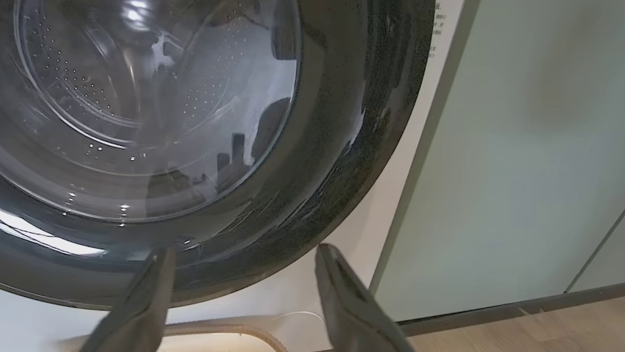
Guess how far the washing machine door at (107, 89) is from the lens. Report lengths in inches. I'd say 11.7 inches.
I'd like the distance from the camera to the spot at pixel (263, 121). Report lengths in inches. Roughly 13.1 inches.
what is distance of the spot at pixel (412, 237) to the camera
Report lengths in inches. About 19.4 inches from the camera.
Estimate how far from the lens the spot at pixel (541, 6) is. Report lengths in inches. About 14.6 inches from the camera.
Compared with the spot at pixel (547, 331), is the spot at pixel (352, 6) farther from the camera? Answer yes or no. No.
